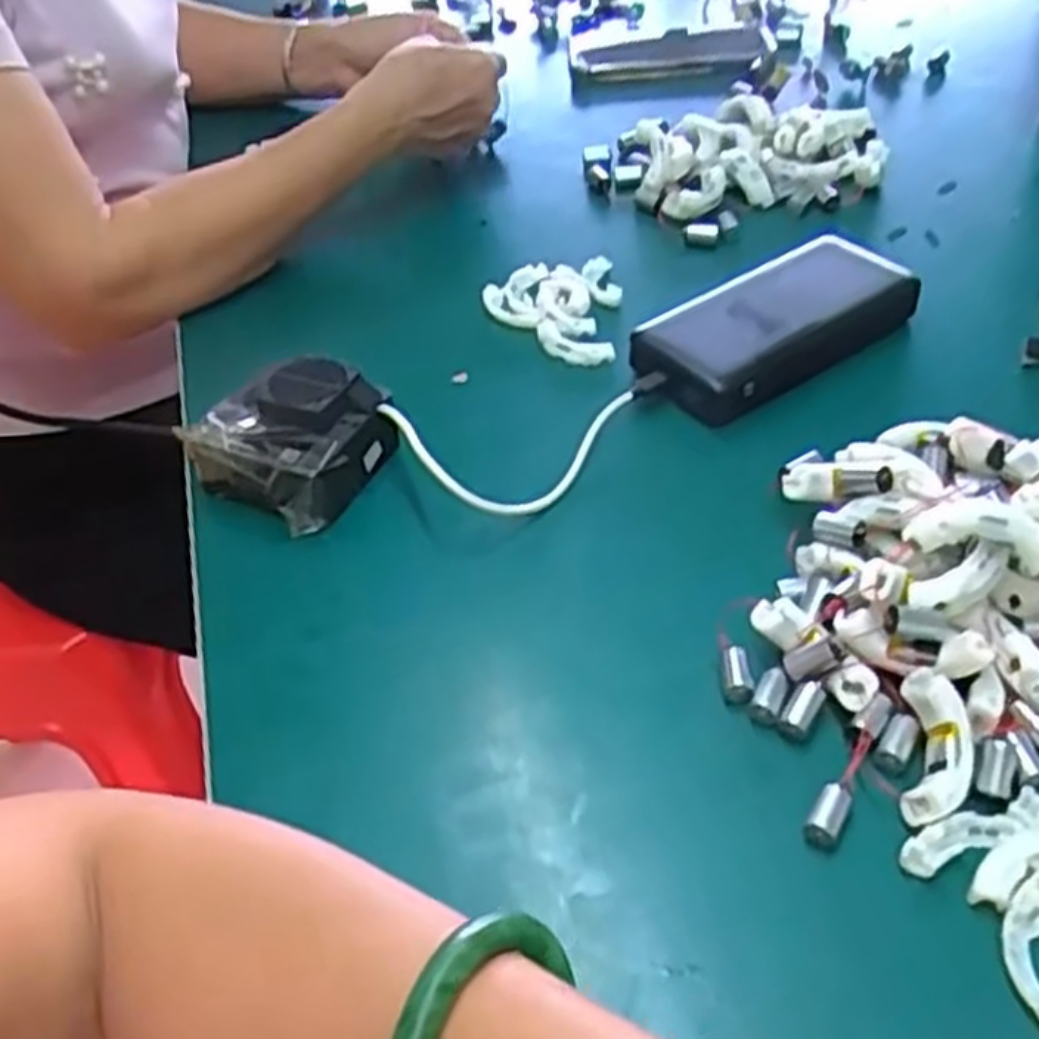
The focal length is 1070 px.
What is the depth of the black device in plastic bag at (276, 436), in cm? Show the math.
Endpoints: (211, 493), (362, 374)
True size ≈ 9.3 cm
Size in the image = sqrt((362 - 211)^2 + (493 - 374)^2) = 192 px
Distance = focal length * true size / size in the image = 1070 * 9.3 / 192 = 51.8 cm
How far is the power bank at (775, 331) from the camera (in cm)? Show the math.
Endpoints: (662, 390), (905, 268)
True size ≈ 14.6 cm
Size in the image = sqrt((905 - 662)^2 + (390 - 268)^2) = 272 px
Distance = focal length * true size / size in the image = 1070 * 14.6 / 272 = 57.4 cm
